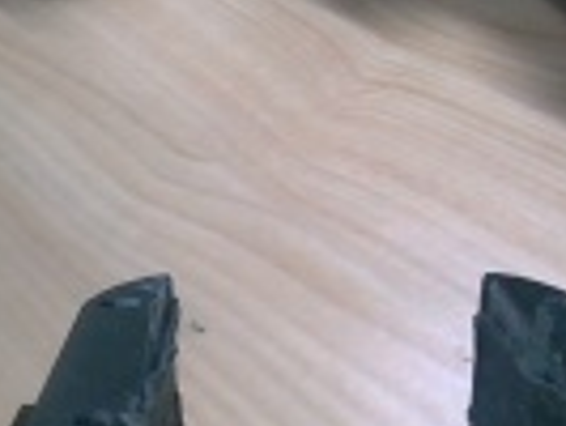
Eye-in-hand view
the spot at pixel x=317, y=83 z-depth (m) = 0.280
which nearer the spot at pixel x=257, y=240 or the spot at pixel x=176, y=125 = spot at pixel x=257, y=240
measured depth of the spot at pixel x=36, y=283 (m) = 0.265
